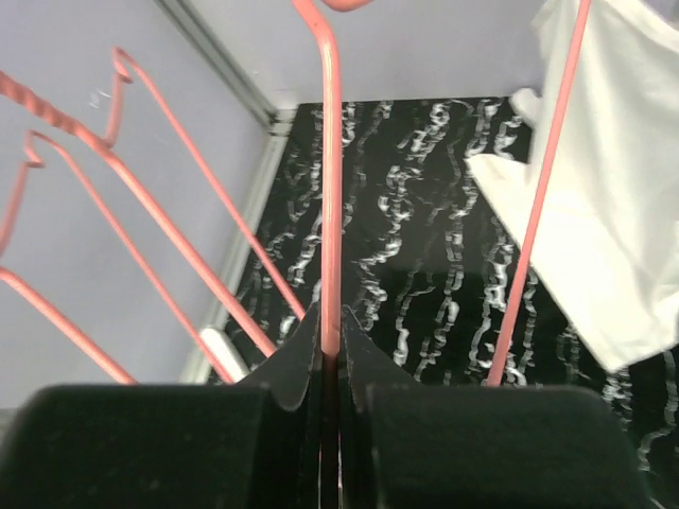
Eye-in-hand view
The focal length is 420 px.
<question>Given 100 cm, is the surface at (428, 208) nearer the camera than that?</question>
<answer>yes</answer>
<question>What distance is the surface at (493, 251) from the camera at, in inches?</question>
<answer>21.5 in</answer>
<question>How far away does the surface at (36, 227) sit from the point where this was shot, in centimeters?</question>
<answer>46.9 cm</answer>
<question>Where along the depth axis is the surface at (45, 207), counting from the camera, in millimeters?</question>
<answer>474 mm</answer>
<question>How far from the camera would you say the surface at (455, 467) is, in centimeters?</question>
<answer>3.0 cm</answer>
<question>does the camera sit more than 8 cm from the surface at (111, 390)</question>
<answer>no</answer>
